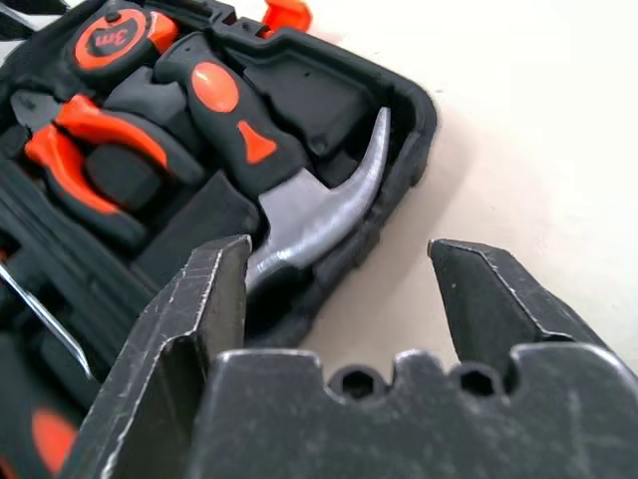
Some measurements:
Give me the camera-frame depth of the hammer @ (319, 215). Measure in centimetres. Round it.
Approx. 15 cm.

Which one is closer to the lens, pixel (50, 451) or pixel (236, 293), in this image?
Pixel (236, 293).

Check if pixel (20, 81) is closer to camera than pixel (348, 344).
No.

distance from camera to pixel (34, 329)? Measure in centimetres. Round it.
Approx. 16 cm.

